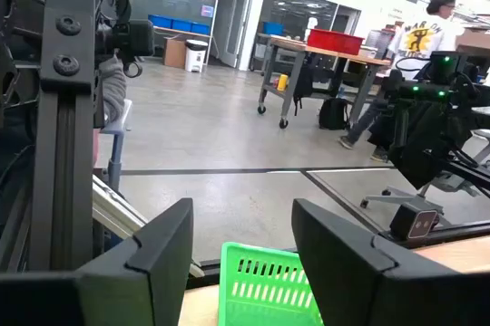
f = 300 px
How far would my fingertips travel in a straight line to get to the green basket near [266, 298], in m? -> Close to 0.202m.
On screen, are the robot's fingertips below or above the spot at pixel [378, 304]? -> In the image, the robot's fingertips are above the spot at pixel [378, 304].
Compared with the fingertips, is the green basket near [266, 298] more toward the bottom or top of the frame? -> The green basket near [266, 298] is nearer the bottom of the frame than the fingertips.
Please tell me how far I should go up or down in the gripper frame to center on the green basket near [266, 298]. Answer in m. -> It's 0.161m down in the gripper's frame.
